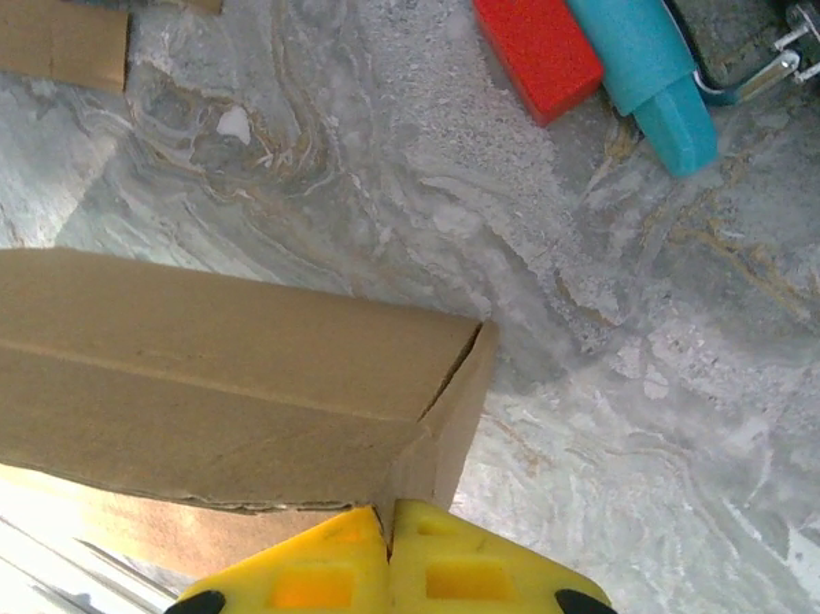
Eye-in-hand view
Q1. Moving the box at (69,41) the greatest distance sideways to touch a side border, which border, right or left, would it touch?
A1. Right.

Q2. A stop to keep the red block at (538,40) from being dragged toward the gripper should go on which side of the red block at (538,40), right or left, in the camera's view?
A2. Left.

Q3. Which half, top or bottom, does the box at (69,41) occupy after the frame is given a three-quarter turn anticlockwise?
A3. Top.

